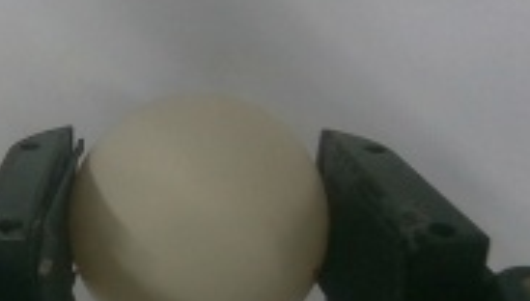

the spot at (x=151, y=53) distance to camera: 15.3 cm.
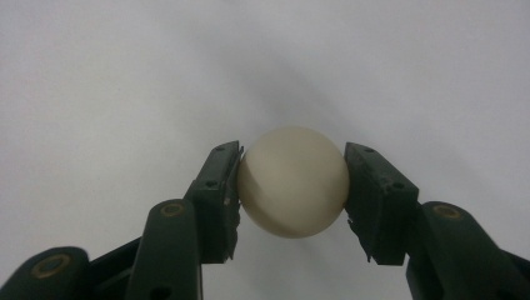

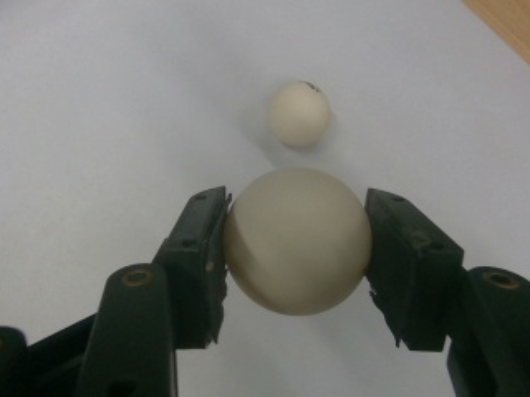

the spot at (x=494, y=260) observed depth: 24.7 cm.
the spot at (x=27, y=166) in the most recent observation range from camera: 21.7 cm.
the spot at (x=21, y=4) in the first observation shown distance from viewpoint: 14.4 cm.
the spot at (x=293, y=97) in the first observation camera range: 16.2 cm.
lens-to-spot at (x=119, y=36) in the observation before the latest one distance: 17.9 cm.
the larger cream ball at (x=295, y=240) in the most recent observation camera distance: 8.6 cm.
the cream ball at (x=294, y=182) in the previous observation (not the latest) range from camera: 8.1 cm.
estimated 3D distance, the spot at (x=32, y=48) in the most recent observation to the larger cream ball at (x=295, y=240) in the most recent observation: 24.4 cm.
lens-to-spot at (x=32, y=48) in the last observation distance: 23.3 cm.
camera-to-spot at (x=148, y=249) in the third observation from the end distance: 7.9 cm.
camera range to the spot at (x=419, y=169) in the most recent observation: 25.4 cm.
